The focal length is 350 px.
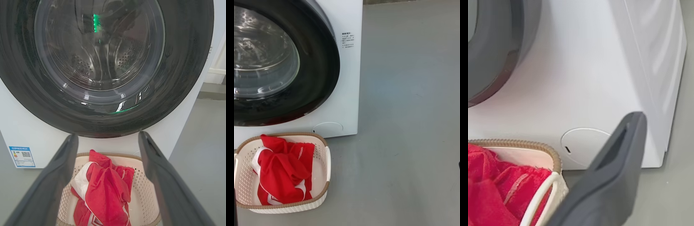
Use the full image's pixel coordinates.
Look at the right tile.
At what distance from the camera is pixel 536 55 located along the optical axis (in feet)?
1.631

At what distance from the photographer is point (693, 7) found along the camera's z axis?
0.999 meters

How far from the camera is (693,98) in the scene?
27.76 inches

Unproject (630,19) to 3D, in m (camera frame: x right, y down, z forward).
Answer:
(0.061, -0.123, 0.463)

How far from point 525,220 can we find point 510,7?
0.245 meters

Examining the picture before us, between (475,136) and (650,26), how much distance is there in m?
0.338

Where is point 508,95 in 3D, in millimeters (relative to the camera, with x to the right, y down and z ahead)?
(-98, -27, 571)

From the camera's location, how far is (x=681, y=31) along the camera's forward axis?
751 millimetres

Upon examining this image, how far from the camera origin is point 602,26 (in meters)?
0.430

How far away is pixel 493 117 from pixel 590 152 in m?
0.157

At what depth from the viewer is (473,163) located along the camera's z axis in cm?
59.8

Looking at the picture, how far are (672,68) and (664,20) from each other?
0.325 feet

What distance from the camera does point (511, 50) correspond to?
1.481ft

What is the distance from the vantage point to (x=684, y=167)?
588mm

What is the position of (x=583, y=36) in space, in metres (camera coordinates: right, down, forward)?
(0.002, -0.094, 0.450)

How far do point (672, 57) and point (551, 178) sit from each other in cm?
32.3

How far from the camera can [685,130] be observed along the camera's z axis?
0.652 m
